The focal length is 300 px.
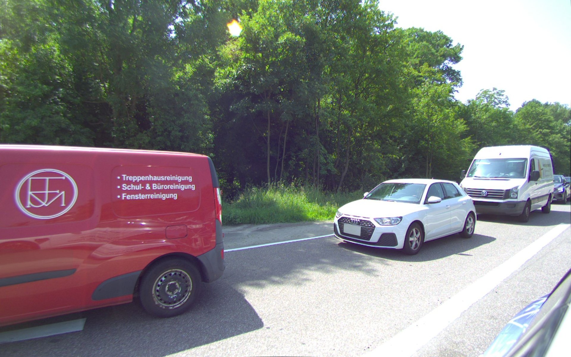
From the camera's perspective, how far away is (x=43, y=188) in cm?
268

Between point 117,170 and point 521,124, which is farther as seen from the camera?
point 521,124

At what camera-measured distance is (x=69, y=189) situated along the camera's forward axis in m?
2.77

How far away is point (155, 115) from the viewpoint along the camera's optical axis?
11.0 metres

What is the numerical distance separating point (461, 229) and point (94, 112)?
45.0ft

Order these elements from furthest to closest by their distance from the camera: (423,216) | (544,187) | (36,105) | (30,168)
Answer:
1. (544,187)
2. (36,105)
3. (423,216)
4. (30,168)

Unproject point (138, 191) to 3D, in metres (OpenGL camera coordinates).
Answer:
(-1.47, -0.16, -3.04)

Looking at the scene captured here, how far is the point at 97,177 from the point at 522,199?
11324mm

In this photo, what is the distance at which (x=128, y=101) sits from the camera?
11.1 metres

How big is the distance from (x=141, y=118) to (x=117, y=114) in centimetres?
235

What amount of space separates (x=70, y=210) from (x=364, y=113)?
56.7 ft

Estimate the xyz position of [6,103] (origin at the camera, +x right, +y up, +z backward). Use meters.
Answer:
(-8.33, 2.10, -8.92)

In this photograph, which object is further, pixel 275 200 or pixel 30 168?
pixel 275 200

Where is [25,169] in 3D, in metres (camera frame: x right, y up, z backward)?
(-2.31, 0.05, -2.67)

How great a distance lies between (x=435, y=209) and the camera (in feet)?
20.0

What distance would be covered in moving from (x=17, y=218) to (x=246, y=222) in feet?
22.4

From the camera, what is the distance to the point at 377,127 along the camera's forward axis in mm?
21970

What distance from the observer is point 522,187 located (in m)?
9.26

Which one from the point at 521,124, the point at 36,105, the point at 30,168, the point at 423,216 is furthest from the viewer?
the point at 521,124

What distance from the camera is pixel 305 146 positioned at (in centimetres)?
1689

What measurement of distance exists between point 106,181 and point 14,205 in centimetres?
72

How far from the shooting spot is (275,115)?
17278mm

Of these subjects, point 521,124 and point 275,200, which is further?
point 521,124
